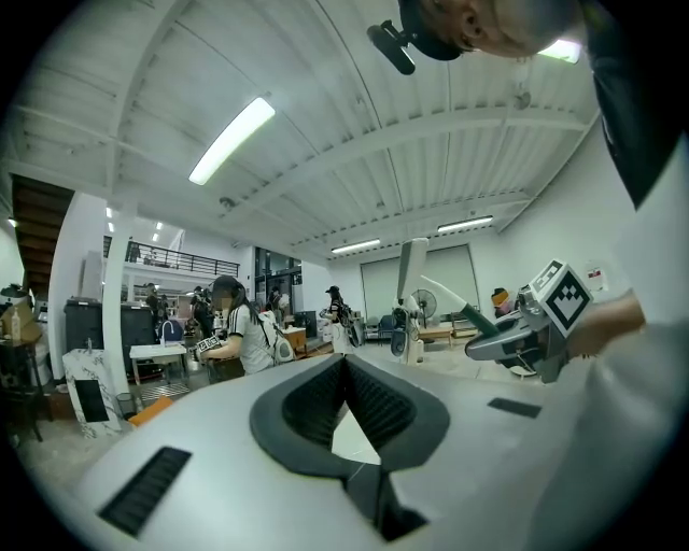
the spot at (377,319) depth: 5.0 m
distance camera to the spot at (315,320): 5.4 m
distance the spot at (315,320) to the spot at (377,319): 2.0 m
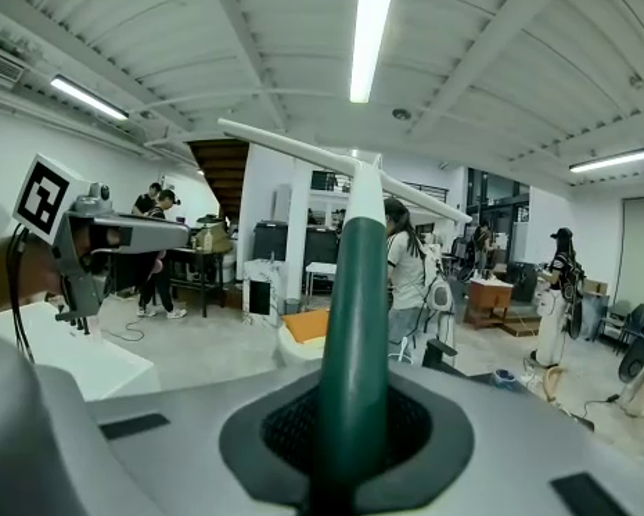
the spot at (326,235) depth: 3.2 m
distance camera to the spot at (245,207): 3.2 m
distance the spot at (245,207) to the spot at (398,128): 2.6 m
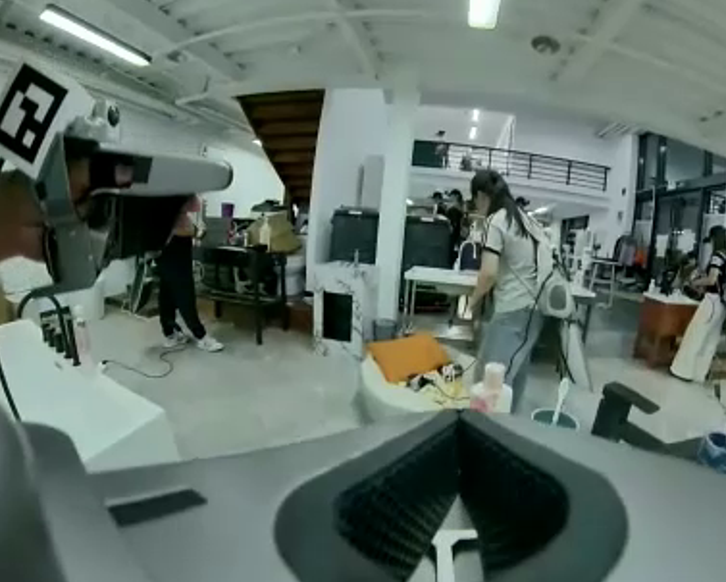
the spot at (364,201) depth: 4.2 m
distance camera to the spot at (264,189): 5.6 m
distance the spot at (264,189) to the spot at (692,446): 6.3 m
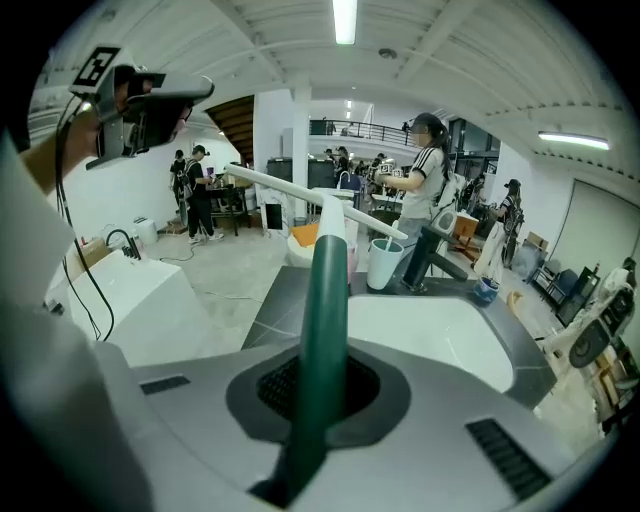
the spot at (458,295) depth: 0.4 m
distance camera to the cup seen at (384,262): 0.3 m
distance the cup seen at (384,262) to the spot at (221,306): 1.5 m
